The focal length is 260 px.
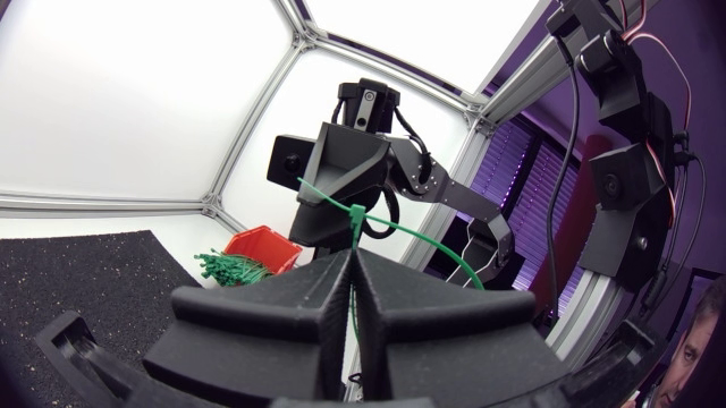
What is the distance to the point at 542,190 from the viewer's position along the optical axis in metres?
2.229

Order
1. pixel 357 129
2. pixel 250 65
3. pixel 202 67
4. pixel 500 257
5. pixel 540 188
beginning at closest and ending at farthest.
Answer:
pixel 357 129
pixel 500 257
pixel 202 67
pixel 250 65
pixel 540 188

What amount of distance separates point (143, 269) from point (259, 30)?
0.736 m

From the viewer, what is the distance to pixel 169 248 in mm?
517

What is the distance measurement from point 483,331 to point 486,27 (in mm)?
591

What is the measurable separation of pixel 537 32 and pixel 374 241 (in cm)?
180.5

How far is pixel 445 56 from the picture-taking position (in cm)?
61.1

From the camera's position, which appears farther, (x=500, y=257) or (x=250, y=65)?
(x=250, y=65)

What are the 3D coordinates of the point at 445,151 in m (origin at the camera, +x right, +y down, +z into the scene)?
(0.304, -0.109, 0.799)

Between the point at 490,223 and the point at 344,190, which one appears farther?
the point at 490,223

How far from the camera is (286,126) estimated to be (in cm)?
87.6

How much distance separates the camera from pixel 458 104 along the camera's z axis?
2.520ft

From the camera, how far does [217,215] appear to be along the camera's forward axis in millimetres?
861

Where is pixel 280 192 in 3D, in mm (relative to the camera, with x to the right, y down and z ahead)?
(-246, 26, 864)

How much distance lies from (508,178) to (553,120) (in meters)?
0.812

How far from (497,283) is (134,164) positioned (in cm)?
209.9

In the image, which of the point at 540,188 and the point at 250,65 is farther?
the point at 540,188

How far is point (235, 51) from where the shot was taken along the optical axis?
0.642 meters

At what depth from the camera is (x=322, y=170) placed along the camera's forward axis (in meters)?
0.152

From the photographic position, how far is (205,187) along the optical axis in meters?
0.856

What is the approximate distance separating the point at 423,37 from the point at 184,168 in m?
0.813

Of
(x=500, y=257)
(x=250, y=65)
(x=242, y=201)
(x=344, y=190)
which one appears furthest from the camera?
(x=242, y=201)

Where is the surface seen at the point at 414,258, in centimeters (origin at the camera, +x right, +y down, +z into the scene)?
(19.0, 22.7, 74.8)
